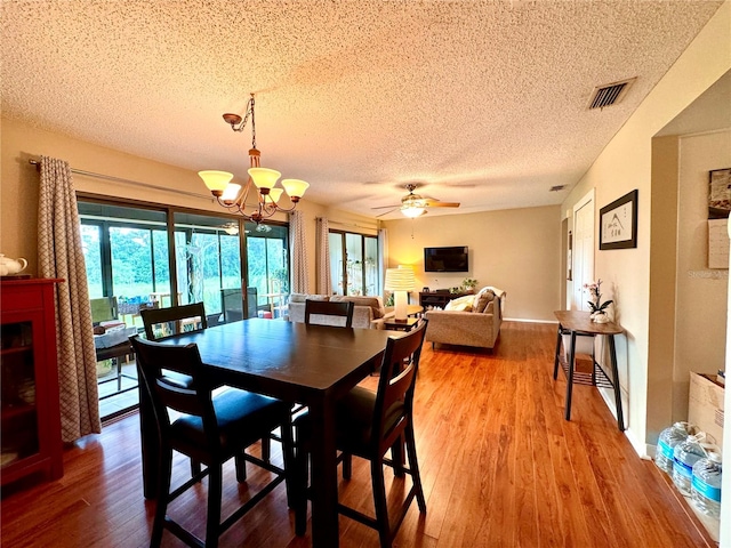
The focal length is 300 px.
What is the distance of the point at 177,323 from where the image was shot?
3217mm

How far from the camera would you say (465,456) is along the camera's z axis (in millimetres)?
2094

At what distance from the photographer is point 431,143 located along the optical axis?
108 inches

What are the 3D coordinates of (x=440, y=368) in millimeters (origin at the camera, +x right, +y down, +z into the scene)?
(950, 1197, 3814)

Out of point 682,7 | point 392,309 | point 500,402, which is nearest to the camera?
point 682,7

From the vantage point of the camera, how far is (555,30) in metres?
1.40

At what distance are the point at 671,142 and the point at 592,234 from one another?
1.83m

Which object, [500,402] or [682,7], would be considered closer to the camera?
[682,7]

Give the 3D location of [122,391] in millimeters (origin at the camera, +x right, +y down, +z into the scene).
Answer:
(-2479, 1196, 3066)

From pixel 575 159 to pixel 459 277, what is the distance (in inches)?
161

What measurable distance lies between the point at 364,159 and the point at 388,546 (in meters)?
3.02

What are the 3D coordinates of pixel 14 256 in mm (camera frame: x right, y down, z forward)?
(-2595, -131, 2219)

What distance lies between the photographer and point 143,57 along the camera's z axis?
1541 mm

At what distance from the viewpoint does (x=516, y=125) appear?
238 centimetres

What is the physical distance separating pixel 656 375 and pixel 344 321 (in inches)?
116

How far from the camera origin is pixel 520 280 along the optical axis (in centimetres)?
648

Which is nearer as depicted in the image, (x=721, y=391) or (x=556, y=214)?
(x=721, y=391)

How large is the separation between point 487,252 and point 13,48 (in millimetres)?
6951

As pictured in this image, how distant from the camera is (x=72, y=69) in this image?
1620 millimetres

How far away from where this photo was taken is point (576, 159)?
3227mm

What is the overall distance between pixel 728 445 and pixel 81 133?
4146mm

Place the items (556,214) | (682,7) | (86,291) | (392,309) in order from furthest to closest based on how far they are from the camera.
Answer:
1. (556,214)
2. (392,309)
3. (86,291)
4. (682,7)

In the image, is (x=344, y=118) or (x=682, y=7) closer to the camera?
(x=682, y=7)
